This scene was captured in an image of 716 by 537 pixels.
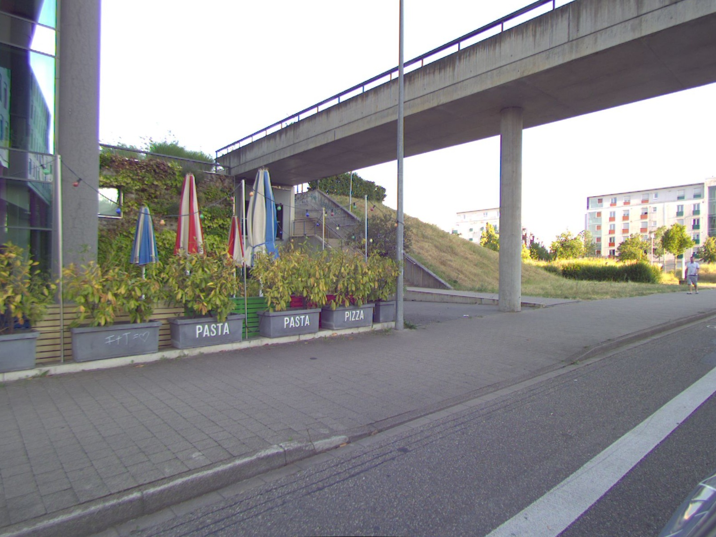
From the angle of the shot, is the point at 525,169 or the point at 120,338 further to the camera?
the point at 525,169

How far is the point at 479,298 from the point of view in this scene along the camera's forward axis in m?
15.1

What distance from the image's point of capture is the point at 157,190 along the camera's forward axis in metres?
18.9

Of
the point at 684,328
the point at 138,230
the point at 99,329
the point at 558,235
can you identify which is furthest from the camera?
the point at 558,235

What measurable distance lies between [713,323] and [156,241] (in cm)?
1918

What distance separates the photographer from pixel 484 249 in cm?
3071

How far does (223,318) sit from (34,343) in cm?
231

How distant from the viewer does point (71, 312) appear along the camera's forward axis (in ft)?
19.2

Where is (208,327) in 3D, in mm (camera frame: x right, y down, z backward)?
(-2192, 838, -6516)

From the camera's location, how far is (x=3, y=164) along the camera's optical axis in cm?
1173

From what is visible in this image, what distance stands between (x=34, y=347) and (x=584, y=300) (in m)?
15.0

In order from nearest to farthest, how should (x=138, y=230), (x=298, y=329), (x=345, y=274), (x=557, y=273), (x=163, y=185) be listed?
(x=298, y=329), (x=345, y=274), (x=138, y=230), (x=163, y=185), (x=557, y=273)

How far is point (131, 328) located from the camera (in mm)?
5847

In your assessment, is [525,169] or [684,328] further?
[525,169]

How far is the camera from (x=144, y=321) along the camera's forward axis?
5.95 meters

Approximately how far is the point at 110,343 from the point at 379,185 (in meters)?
27.2

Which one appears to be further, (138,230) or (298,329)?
(138,230)

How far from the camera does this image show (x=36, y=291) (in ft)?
17.3

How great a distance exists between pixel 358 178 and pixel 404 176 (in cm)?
2128

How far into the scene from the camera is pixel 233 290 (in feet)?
22.5

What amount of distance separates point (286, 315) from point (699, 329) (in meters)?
9.04

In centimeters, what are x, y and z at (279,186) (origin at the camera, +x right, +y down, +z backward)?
(-415, -421, -2358)

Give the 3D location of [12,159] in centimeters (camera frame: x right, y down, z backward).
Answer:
(-929, -282, -1189)
